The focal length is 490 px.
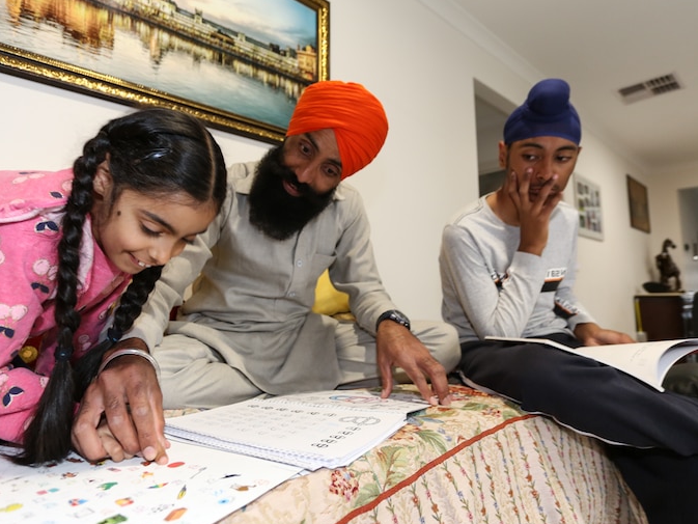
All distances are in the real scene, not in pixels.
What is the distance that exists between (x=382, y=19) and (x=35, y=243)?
195 centimetres

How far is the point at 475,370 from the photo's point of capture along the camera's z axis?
1.10m

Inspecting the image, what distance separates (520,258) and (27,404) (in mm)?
1063

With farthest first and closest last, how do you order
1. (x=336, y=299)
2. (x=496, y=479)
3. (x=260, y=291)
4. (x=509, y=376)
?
(x=336, y=299), (x=260, y=291), (x=509, y=376), (x=496, y=479)

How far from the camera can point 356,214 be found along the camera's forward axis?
1327 mm

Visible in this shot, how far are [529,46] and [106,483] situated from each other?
3.28m

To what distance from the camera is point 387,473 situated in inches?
23.5

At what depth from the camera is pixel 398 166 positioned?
2179 mm

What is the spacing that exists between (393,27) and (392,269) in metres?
1.08

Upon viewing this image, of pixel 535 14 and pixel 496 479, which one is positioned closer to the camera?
pixel 496 479

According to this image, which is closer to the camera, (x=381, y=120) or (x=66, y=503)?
(x=66, y=503)

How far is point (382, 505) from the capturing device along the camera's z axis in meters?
0.56

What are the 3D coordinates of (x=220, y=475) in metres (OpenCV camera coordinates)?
(-0.13, 0.22, 0.50)

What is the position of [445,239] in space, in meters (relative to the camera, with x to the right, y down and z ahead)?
(0.25, -0.06, 1.31)

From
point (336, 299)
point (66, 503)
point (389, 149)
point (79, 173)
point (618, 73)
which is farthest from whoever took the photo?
point (618, 73)

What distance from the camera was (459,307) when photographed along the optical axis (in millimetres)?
1380

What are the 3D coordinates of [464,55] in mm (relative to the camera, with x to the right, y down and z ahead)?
(618, -1120, 2716)

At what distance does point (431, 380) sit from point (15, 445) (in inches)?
25.8

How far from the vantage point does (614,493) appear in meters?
1.01

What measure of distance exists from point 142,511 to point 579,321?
4.44 feet

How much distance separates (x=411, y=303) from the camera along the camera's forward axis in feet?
7.19

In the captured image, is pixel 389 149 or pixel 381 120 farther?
pixel 389 149

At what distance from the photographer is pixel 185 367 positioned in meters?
0.92
